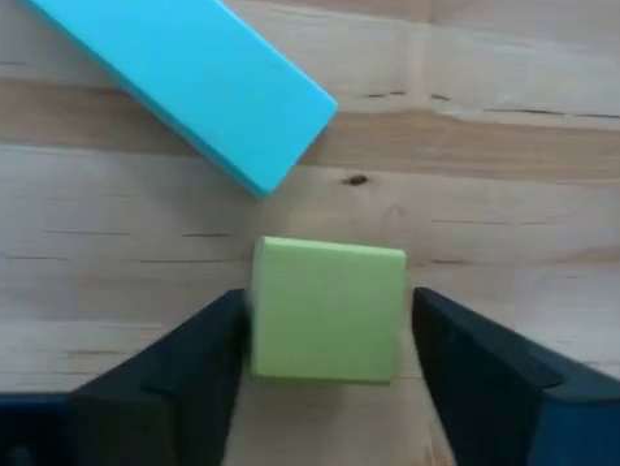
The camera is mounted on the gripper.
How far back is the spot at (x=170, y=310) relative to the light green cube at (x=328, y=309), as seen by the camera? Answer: Around 24 mm.
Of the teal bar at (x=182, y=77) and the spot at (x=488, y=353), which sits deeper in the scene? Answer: The teal bar at (x=182, y=77).
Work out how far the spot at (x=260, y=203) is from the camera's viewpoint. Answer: Around 118 mm.
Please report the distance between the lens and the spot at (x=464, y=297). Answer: Around 129 mm.
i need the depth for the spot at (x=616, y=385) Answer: Around 61 mm.
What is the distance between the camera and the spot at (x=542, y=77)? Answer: Around 137 mm.
